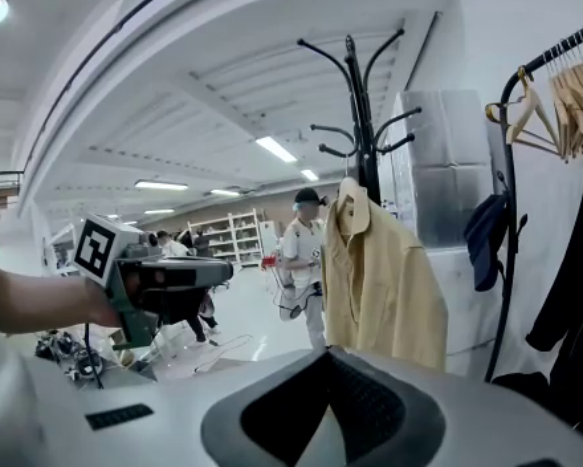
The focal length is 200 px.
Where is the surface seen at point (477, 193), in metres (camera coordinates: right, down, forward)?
(0.732, -0.180, 0.586)

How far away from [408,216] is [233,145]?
330.5cm

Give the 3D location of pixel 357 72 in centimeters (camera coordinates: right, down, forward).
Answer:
(16.6, -46.7, 47.2)

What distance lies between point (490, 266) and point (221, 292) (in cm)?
513.8

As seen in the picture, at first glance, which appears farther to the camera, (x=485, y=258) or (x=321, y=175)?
(x=321, y=175)

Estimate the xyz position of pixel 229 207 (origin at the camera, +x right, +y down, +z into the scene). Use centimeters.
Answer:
(-167.8, -70.3, 548.7)

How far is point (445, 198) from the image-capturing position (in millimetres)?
639

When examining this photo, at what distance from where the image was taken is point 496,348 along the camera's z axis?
0.39 meters

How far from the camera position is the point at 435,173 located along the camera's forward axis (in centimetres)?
64.4

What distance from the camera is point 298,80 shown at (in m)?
1.84

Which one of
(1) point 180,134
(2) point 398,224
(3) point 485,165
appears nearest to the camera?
(2) point 398,224

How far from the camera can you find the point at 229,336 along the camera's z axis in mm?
2662

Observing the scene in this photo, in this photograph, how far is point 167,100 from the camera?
180.3 cm

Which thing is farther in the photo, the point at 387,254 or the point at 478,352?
the point at 478,352

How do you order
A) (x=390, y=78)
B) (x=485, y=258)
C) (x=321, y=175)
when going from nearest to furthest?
1. (x=485, y=258)
2. (x=390, y=78)
3. (x=321, y=175)

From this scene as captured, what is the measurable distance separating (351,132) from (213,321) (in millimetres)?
4032

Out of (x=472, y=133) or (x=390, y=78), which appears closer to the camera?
(x=472, y=133)

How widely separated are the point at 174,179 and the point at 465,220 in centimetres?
484.8

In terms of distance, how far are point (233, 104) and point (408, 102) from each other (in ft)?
6.96

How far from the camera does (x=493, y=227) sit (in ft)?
1.27

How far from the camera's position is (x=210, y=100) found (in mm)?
1820

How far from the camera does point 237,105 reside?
2.21 meters

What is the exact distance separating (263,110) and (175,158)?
204.8 centimetres
